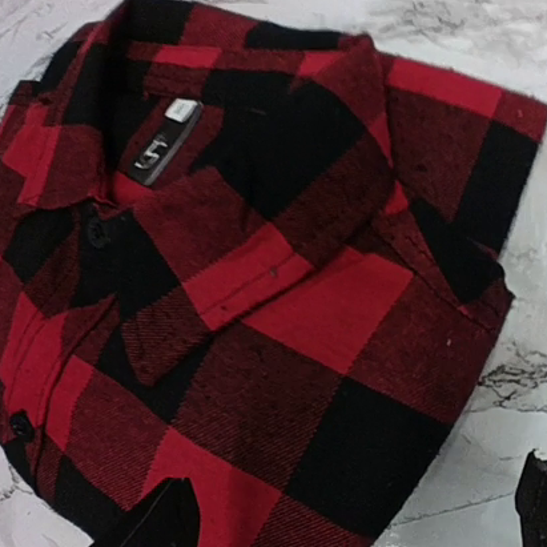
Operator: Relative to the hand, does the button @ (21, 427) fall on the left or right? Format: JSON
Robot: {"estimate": "left"}
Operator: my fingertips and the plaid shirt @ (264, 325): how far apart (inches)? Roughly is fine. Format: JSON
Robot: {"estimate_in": 2}
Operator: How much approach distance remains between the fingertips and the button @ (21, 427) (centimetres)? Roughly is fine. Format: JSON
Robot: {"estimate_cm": 4}
